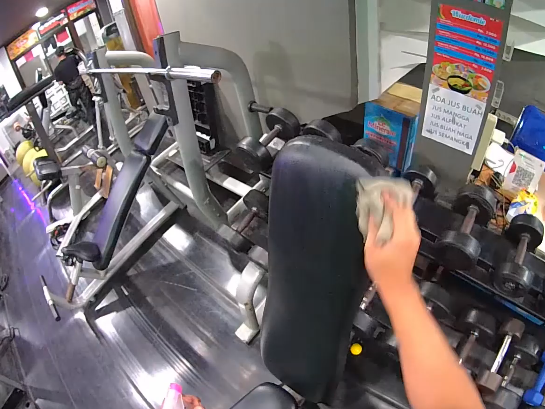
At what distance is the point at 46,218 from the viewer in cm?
303.7

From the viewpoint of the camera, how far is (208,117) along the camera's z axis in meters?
2.19

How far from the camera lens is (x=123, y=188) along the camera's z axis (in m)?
1.90

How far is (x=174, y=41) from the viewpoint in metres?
1.20

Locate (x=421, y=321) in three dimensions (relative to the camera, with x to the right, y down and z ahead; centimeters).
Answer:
(20.4, 16.1, 33.9)

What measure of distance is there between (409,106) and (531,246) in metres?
0.92

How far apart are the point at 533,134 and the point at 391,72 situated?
136.1 cm

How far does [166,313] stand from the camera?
5.867 ft

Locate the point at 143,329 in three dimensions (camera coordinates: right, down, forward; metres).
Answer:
(-0.916, 0.839, 1.728)

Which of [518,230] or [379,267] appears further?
[518,230]

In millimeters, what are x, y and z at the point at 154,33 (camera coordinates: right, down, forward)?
(-1530, -2145, 2949)

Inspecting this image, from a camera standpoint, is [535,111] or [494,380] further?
[535,111]

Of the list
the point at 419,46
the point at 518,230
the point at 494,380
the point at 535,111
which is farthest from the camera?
the point at 535,111

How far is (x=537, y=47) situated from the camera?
994 millimetres

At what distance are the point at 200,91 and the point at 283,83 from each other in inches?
30.15

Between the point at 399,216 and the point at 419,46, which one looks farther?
the point at 419,46

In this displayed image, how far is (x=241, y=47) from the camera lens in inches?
66.74

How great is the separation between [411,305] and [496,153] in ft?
3.92

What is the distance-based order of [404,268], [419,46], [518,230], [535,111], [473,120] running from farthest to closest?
[535,111], [419,46], [473,120], [518,230], [404,268]

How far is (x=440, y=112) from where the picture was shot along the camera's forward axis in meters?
0.89

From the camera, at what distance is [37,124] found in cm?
260.6

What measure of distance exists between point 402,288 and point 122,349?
1.95 metres

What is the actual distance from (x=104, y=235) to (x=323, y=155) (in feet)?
6.27
